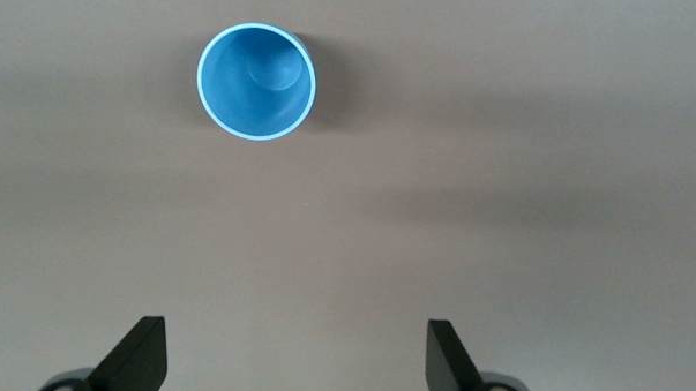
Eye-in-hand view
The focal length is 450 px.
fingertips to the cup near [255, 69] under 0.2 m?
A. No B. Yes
A
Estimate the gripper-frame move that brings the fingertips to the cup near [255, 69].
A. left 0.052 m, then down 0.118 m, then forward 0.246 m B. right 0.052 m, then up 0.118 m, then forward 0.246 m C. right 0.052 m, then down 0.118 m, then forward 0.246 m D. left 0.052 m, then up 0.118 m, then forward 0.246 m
D
